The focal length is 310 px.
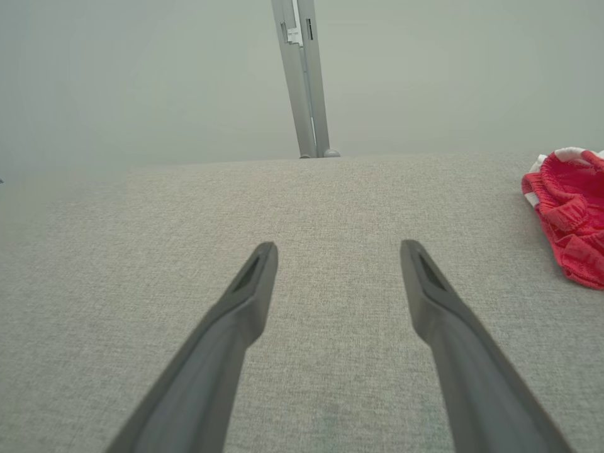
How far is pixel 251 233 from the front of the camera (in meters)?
0.275

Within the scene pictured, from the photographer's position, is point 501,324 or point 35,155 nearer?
point 501,324

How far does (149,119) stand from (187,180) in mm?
461

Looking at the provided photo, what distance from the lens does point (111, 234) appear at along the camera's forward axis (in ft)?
1.031

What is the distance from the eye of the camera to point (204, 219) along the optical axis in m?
0.307

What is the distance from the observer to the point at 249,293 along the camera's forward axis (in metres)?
0.084

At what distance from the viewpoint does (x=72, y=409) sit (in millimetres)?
180

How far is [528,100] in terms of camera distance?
0.555 m

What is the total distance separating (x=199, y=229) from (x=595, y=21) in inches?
27.65

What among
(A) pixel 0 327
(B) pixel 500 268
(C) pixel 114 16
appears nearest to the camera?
(B) pixel 500 268

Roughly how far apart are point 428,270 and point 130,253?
0.876 feet

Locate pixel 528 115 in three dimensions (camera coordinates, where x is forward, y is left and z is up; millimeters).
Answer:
(571, -448, 220)

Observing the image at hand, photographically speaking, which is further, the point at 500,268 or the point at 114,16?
the point at 114,16

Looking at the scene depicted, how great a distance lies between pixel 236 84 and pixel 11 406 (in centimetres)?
62.6

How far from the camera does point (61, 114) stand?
0.805 metres

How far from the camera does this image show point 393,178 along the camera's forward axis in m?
0.325

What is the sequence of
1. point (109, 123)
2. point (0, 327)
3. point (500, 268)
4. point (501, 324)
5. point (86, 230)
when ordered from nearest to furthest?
1. point (501, 324)
2. point (500, 268)
3. point (0, 327)
4. point (86, 230)
5. point (109, 123)

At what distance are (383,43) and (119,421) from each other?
646 mm

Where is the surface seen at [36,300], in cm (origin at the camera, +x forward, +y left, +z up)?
(25.5, 20.9, -5.8)

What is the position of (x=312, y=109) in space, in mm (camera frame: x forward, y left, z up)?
(672, -24, 253)

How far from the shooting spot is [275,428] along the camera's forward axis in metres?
0.153

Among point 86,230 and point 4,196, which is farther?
point 4,196

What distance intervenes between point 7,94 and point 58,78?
18.2 centimetres
